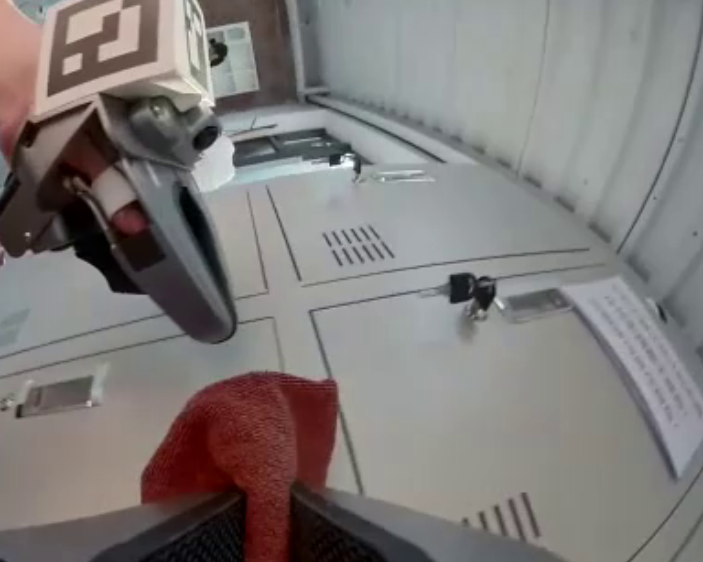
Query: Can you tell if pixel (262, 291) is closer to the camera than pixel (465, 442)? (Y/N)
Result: N.
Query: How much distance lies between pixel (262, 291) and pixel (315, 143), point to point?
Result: Around 360.9 centimetres.
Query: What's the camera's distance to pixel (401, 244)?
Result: Around 31.7 centimetres.
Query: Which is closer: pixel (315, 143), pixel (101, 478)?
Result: Pixel (101, 478).
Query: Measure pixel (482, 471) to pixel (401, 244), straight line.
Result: Around 23.0 centimetres.
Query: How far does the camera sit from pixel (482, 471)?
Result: Around 14.4 centimetres.
